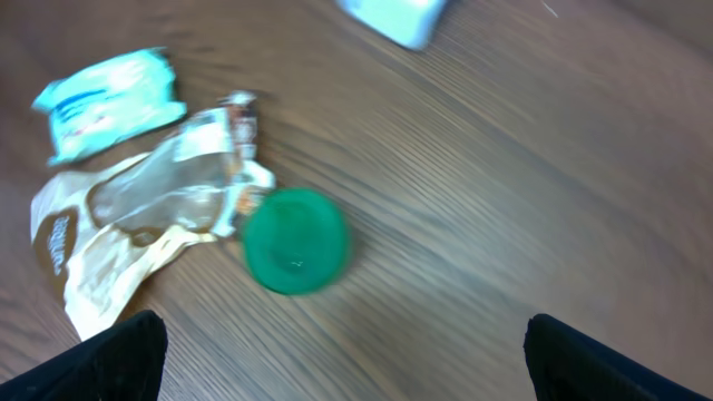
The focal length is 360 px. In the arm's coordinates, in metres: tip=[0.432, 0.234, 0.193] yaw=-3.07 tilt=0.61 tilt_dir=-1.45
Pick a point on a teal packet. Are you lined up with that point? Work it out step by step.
Teal packet: pixel (113, 101)
Where the gripper would land if it went straight down: (362, 288)
Error right in the image ≈ -0.215 m
Error up in the image ≈ 0.156 m
Image right, in the arm's axes = (cos(yaw), sin(yaw)) = (cos(-3.07), sin(-3.07)) = (-0.997, -0.072)
Image up, in the arm's axes = (-sin(yaw), cos(yaw)) = (0.072, -0.997)
Move = error right · image right + error up · image up = -0.215 · (-0.997, -0.072) + 0.156 · (0.072, -0.997) = (0.226, -0.140) m
New position = tip + move = (0.432, 0.234) + (0.226, -0.140) = (0.658, 0.094) m
Distance to move = √(0.226² + (-0.140)²) = 0.266 m
Lined up (within 0.02 m)? 0.266 ≥ 0.02, so no
